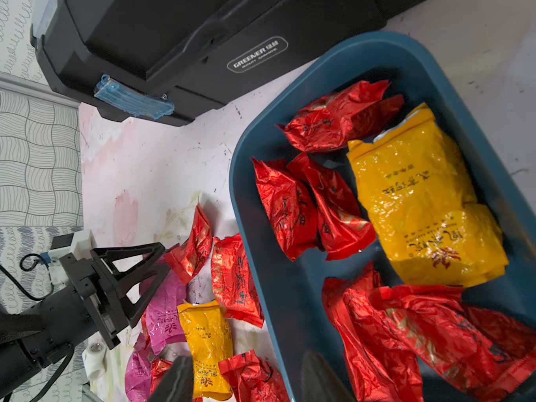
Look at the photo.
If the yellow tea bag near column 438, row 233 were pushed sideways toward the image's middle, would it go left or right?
Left
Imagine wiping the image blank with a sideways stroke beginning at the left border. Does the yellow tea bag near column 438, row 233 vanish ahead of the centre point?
No
